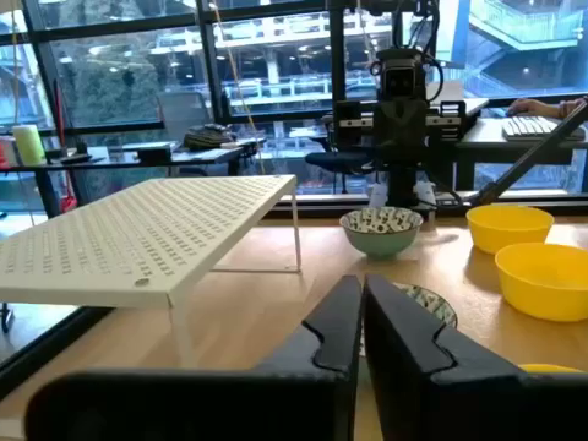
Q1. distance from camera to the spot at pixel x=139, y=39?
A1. 2.58 metres

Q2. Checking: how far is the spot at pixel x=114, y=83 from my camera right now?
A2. 2.70 metres

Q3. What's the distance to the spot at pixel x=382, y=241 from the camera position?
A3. 0.56 metres

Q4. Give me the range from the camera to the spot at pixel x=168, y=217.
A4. 0.40 metres

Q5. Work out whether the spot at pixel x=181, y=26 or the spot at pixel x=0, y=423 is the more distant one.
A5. The spot at pixel x=181, y=26

